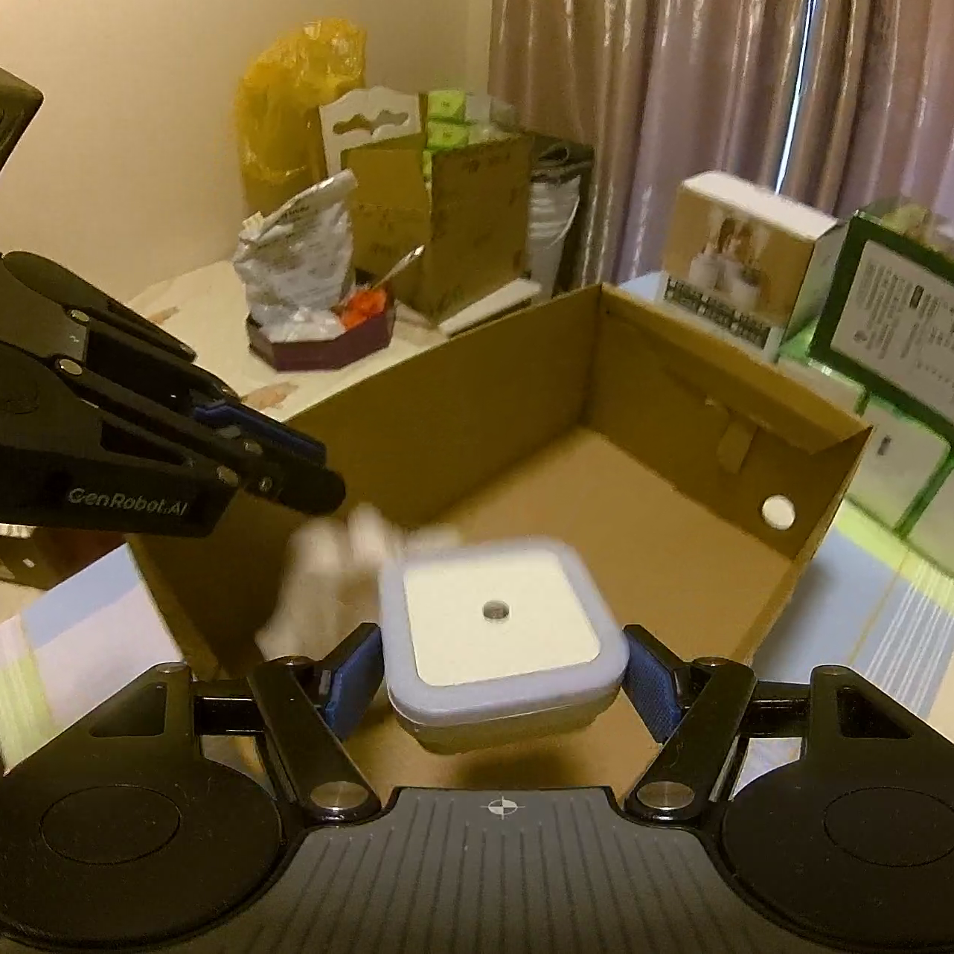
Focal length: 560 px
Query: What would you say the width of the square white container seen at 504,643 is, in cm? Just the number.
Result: 6
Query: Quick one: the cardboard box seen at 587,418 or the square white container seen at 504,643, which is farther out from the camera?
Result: cardboard box
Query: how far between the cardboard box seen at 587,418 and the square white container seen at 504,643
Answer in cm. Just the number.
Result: 34
